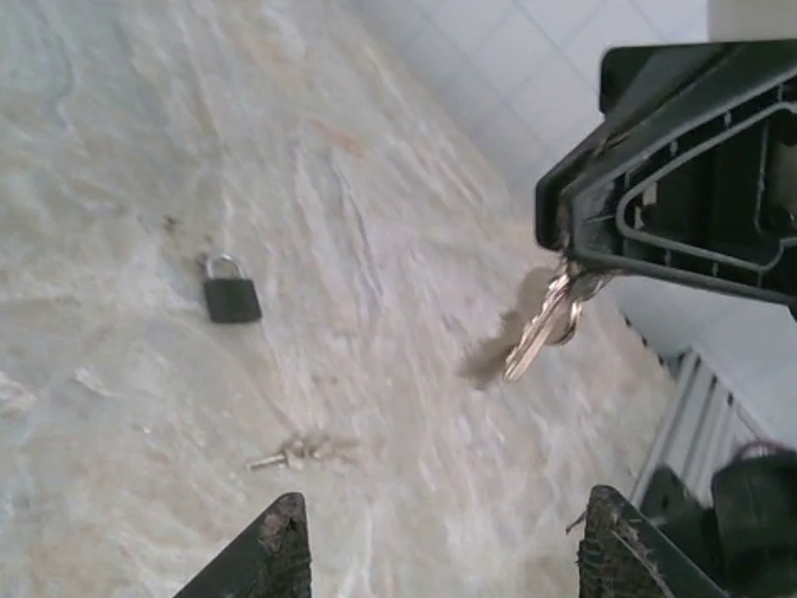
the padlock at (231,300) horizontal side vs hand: Left.
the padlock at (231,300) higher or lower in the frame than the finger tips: Higher.
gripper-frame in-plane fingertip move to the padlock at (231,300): Left: 5.2in, then down: 4.7in.
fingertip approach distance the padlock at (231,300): 11.7in.
